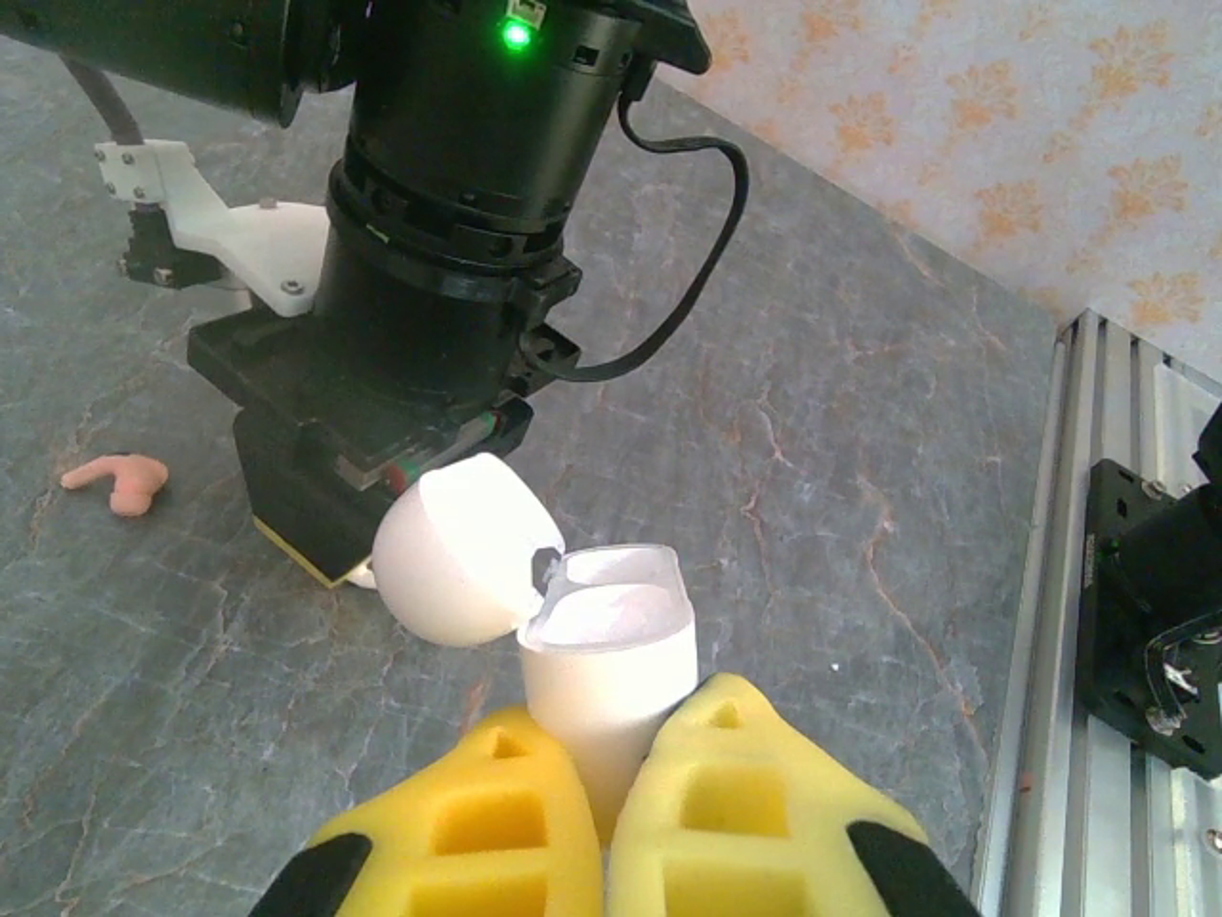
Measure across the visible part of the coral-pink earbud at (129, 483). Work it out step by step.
Physical size ≈ 2.5 cm
Edges: (88, 462), (154, 496)
Apparent size = √((154 - 88)² + (496 - 462)²) = 74 px
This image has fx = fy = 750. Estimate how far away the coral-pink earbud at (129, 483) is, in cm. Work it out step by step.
Depth = focal length × physical size / apparent size = 750 × 2.5 / 74 = 25.3 cm
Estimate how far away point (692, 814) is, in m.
0.070
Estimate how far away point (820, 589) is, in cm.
34.4
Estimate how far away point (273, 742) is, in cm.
23.3
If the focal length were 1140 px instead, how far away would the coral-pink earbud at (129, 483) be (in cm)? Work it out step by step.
Depth = focal length × physical size / apparent size = 1140 × 2.5 / 74 = 38.5 cm
